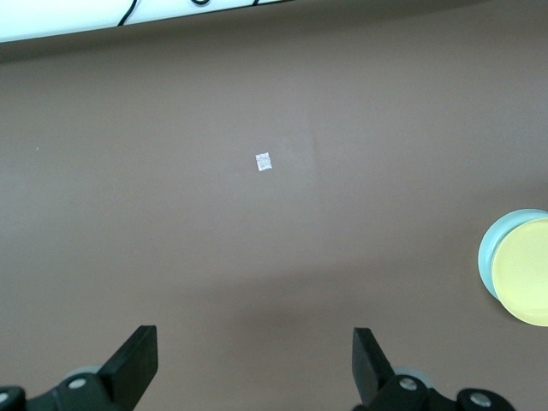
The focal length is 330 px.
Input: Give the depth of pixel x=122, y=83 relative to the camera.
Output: I'd estimate 24.0 inches.
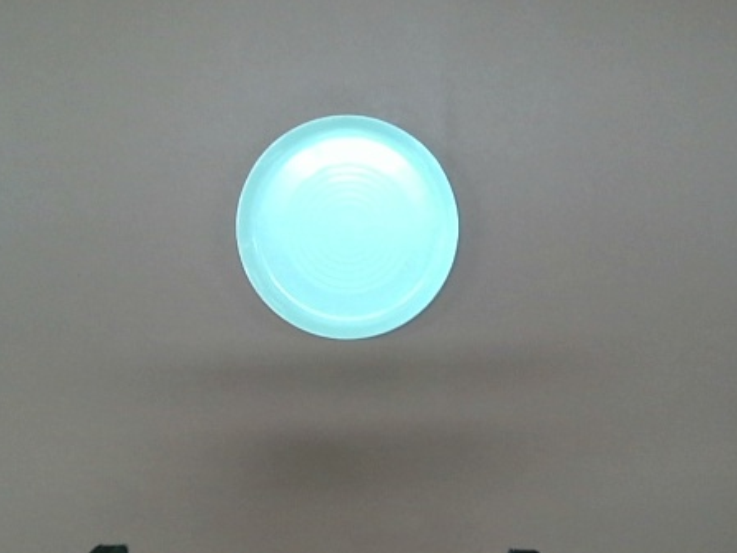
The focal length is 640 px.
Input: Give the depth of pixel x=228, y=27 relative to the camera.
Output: I'd estimate 21.2 inches.
